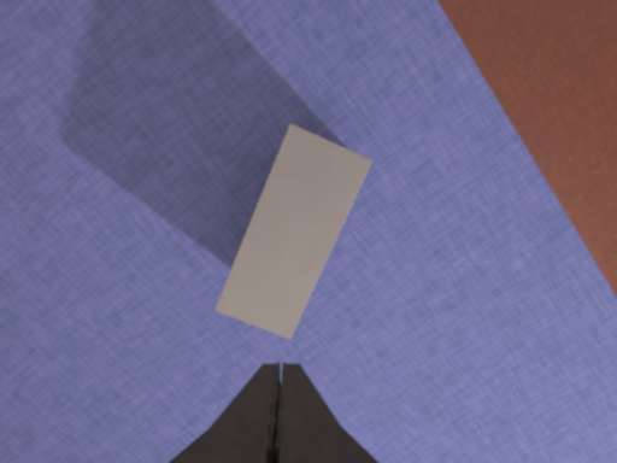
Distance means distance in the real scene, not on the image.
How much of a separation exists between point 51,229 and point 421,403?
0.318 m

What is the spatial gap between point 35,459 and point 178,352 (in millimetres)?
161

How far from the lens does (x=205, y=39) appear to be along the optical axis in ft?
0.808

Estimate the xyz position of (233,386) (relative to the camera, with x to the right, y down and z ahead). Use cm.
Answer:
(-6.1, 12.6, 30.4)

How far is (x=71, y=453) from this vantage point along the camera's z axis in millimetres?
315

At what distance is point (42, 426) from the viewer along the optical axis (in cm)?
30.9

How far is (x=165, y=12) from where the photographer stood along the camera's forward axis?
242mm

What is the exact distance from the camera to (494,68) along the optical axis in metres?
0.837

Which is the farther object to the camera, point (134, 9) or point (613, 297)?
point (613, 297)

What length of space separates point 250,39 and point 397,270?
0.633ft

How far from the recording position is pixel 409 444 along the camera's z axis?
321 millimetres

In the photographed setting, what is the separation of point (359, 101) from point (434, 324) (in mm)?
179

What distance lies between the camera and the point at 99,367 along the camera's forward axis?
298mm

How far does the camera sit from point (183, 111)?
256mm

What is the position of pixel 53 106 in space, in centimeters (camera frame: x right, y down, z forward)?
(-17.3, -8.4, 25.3)

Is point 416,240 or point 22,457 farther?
point 22,457

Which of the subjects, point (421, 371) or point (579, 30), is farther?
point (579, 30)
